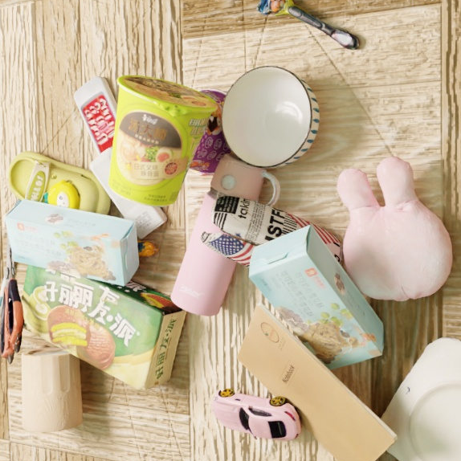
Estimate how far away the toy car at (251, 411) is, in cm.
91.4
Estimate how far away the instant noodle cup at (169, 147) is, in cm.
81.6
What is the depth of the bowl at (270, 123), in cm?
86.7
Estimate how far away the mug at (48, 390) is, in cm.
105.2
